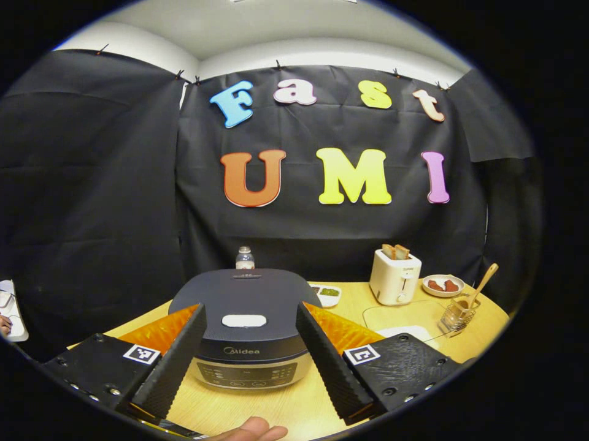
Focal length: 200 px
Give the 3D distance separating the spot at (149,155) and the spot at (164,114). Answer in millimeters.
About 322 mm.

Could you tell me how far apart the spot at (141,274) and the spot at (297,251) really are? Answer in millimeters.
About 766 mm.

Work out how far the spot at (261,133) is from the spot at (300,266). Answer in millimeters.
About 773 mm.

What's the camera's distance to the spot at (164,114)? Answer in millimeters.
About 758 mm.

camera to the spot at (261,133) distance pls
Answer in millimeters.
About 906 mm.

